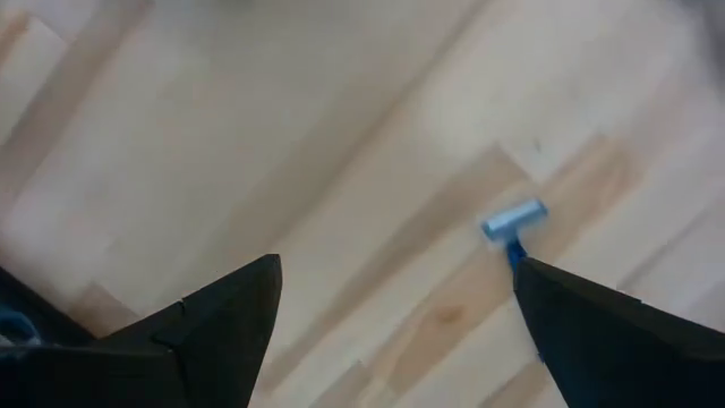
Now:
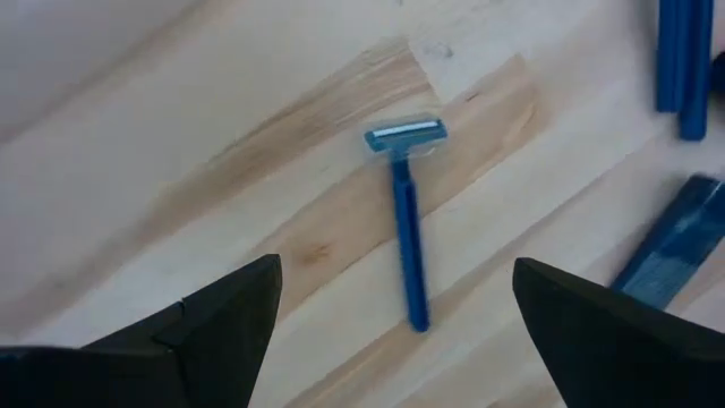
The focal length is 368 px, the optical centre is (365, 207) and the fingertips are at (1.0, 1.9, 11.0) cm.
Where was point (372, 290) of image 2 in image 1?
[500, 340]
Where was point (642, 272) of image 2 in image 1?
out of view
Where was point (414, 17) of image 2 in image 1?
[502, 124]
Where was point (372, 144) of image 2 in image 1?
[488, 232]
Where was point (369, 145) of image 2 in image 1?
[485, 233]
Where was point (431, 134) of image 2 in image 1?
[534, 215]
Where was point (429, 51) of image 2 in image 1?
[520, 149]
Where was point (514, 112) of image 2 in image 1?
[603, 178]
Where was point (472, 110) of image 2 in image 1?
[566, 185]
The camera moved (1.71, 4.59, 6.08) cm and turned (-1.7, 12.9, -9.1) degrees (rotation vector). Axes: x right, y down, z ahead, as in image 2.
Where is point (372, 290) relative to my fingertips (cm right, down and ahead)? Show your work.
In image 1: (500, 340)
Lens distortion: small
Without the rotation = (500, 340) rotated by (1.7, -12.9, 9.1) degrees = (391, 334)
Disparity in y = 334 - 290 = 44 px
Pixels from centre = 334 - 207 = 127 px
Depth = (focal length * move down - pixels from centre * move ahead) / disparity = (368 * 4.59 - 127 * 6.08) / 44 = (1689.12 - 772.16) / 44 = 916.96 / 44 = 20.8 cm
Right of the camera = (x - centre x) * depth / focal length = (372 - 365) * 20.8 / 368 = 0.4 cm
Down from the camera = (y - centre y) * depth / focal length = (290 - 207) * 20.8 / 368 = 4.7 cm
From the fingertips = (right, down, depth) - fingertips = (0.4, 4.7, 20.8) - (1.0, 1.9, 11.0) = (-0.6, 2.8, 9.8) cm
Would the fingertips close on that exact spot? no
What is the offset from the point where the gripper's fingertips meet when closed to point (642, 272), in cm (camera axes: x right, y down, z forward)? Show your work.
In image 1: out of view, so can't triangulate
Depth ~ 22.5 cm
Right of the camera ~ 17.2 cm
Down from the camera ~ 4.0 cm
From the fingertips = (right, down, depth) - fingertips = (17.2, 4.0, 22.5) - (1.0, 1.9, 11.0) = (16.2, 2.1, 11.5) cm
Would the fingertips close on that exact spot? no
